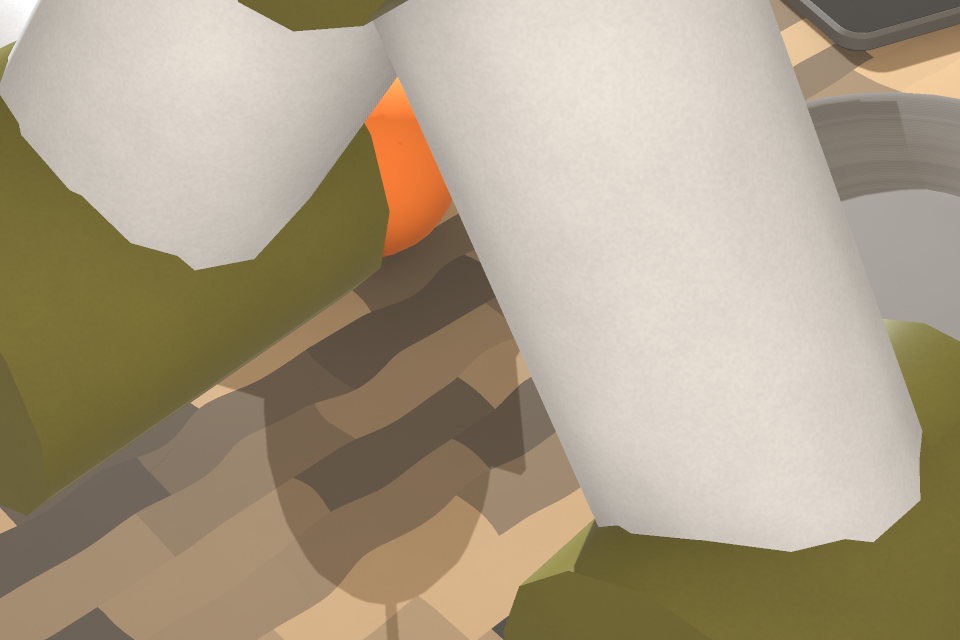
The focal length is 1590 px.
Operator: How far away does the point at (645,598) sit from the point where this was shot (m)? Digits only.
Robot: 0.262
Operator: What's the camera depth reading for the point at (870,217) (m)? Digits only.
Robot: 0.531
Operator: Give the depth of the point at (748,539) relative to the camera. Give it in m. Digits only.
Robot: 0.268
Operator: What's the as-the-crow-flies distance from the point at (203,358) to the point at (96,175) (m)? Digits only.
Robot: 0.045
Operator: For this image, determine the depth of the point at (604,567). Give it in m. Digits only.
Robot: 0.272
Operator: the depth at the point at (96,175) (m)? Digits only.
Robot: 0.279
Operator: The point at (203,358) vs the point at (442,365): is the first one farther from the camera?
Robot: Nope.
